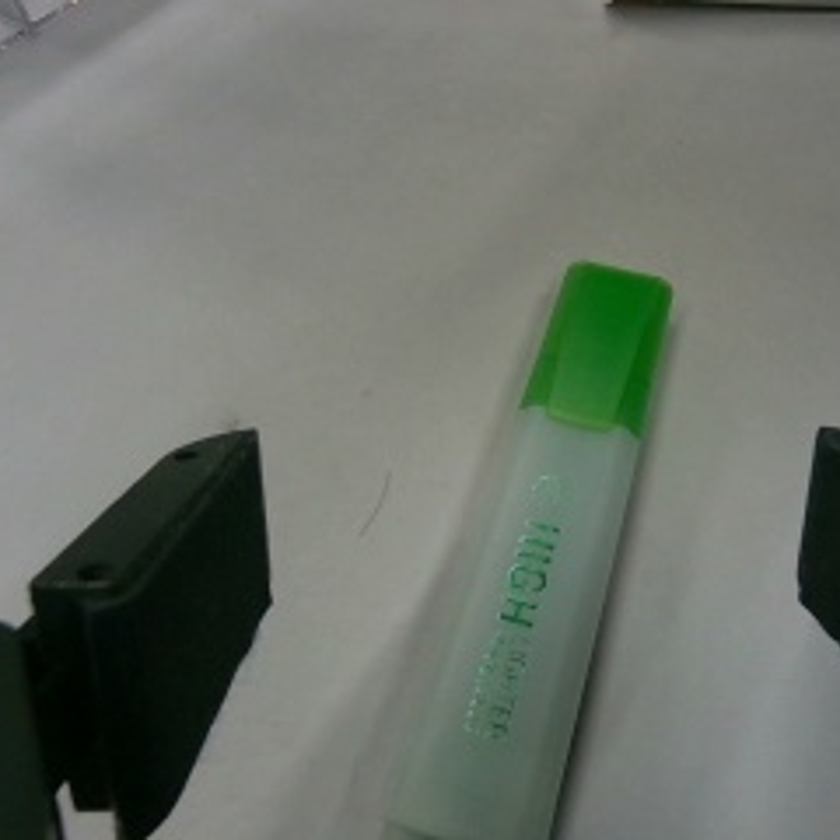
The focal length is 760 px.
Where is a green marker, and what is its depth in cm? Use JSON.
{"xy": [488, 750], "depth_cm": 11.0}
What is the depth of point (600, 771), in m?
0.121
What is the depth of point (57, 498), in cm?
14.8
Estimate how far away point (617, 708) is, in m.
0.126
